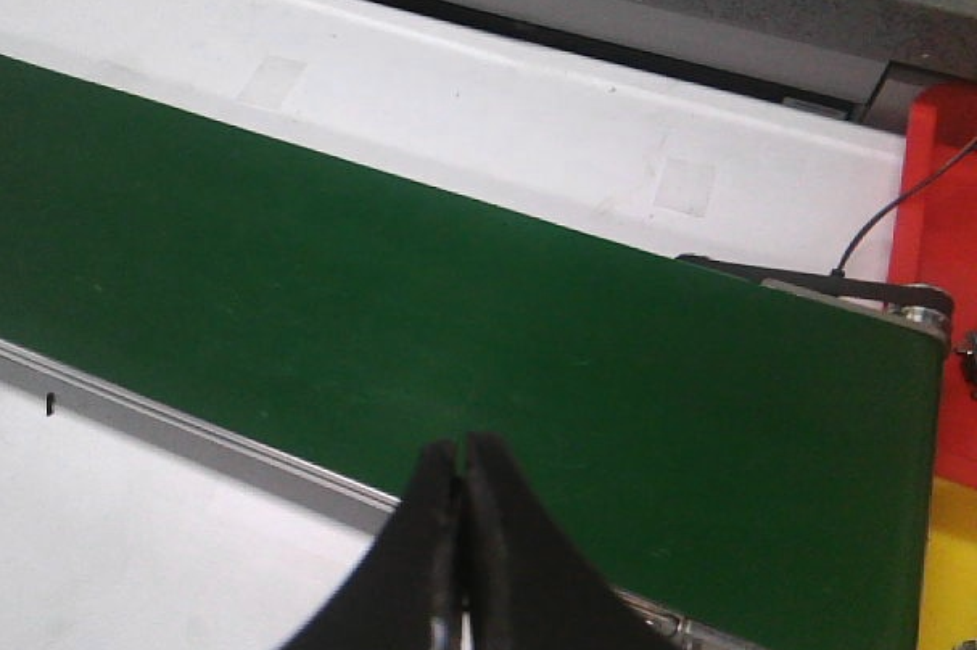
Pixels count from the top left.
Looking at the gripper, is the red plastic tray at pixel [935, 226] off to its left or its right?
Answer: Right.
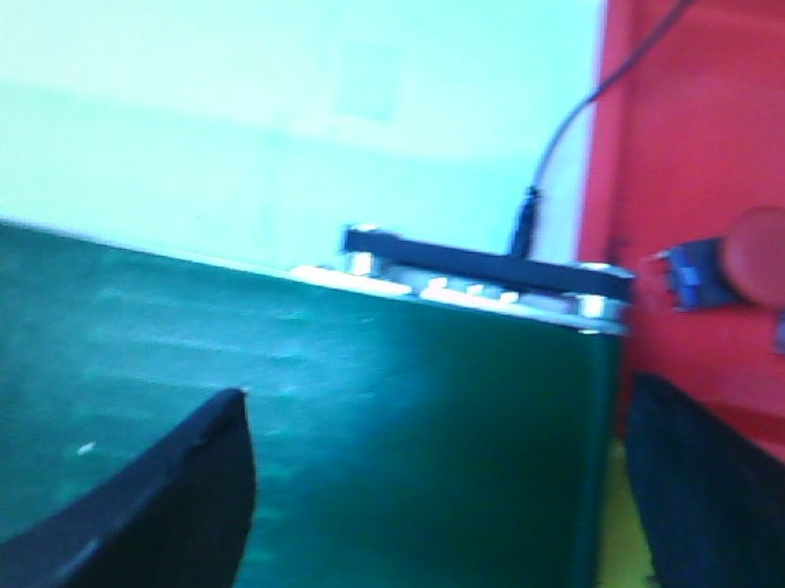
Looking at the gripper, is the dark-bodied red button at pixel [773, 252] off to its left or its right?
Answer: Right.
